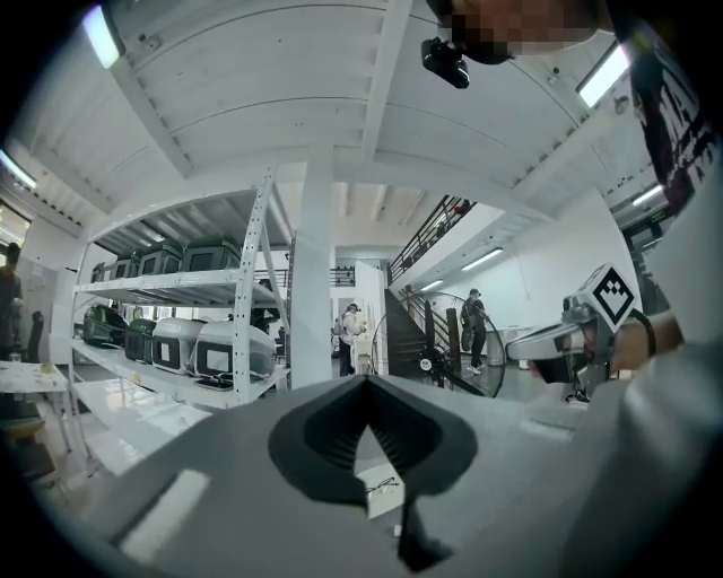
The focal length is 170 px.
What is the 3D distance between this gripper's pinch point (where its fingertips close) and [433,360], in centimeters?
88.8

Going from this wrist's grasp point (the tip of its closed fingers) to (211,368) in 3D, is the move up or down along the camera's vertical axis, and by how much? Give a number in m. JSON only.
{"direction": "down", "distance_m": 0.263}

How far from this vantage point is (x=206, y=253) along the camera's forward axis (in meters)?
0.579

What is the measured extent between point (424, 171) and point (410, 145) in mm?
280

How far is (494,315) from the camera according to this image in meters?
3.214

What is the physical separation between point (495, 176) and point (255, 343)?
269.3 cm

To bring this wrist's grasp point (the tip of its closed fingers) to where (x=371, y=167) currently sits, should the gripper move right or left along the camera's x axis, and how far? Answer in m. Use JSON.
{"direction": "right", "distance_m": 0.066}

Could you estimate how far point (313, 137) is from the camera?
1.167 meters

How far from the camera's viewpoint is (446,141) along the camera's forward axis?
3.906 ft

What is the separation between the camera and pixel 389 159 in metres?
1.346

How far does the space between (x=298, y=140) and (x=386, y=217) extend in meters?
5.457

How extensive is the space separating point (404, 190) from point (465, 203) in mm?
2560

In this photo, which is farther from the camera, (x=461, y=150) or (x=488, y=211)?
(x=488, y=211)

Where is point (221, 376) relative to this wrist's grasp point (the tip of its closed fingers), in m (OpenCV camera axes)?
(-0.557, 0.283, 0.400)

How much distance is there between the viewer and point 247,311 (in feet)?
1.576

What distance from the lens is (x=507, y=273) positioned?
2.877 m

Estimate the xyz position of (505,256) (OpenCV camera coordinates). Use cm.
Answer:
(297.3, -70.4, 291.0)

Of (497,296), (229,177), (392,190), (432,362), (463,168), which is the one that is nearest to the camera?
(432,362)

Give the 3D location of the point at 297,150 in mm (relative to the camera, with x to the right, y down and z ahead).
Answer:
(-587, -1265, 1227)

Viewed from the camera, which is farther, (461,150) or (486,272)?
(486,272)

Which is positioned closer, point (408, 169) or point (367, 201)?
point (408, 169)

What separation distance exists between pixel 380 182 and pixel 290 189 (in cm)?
292.0

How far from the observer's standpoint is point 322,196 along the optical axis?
3.692 feet

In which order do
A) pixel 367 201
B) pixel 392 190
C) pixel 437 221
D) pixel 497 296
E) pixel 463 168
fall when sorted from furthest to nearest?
pixel 367 201
pixel 392 190
pixel 437 221
pixel 497 296
pixel 463 168

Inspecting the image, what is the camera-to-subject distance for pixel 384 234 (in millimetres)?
6273

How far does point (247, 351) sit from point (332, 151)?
164.5 centimetres

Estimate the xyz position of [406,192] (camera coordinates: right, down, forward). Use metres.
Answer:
(1.403, -3.188, 4.993)
